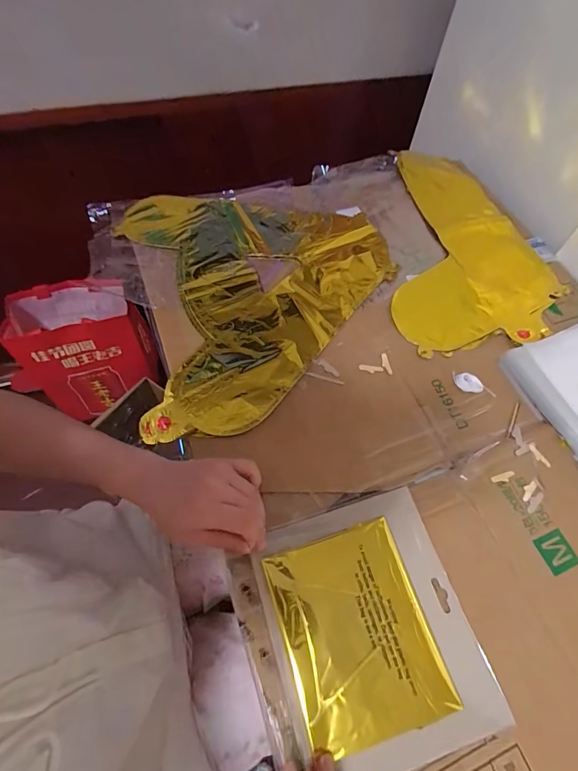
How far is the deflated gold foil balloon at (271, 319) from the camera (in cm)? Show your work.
Edges: (113, 232), (380, 234)
Physical size ≈ 34.2 cm
Apparent size = √((380 − 113)² + (234 − 232)²) = 267 px
Focal length ≈ 400 px
Depth = focal length × physical size / apparent size = 400 × 34.2 / 267 = 51.2 cm
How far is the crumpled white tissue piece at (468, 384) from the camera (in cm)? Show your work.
Edges: (453, 381), (483, 384)
Physical size ≈ 3.4 cm
Apparent size = √((483 − 453)² + (384 − 381)²) = 30 px
Depth = focal length × physical size / apparent size = 400 × 3.4 / 30 = 45.3 cm
